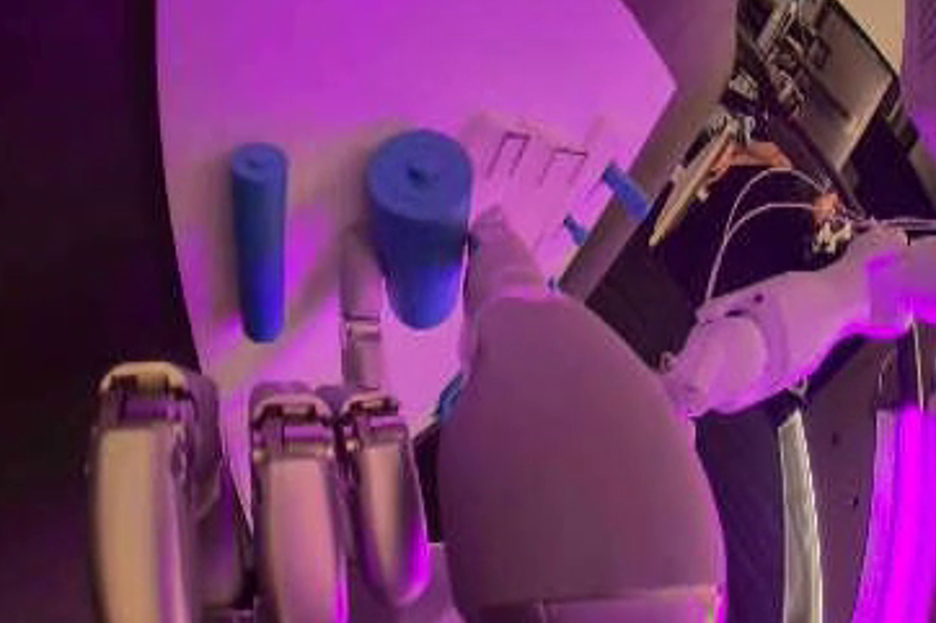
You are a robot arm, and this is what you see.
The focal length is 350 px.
Measured from the camera, the thinner blue rod is 76 mm away.
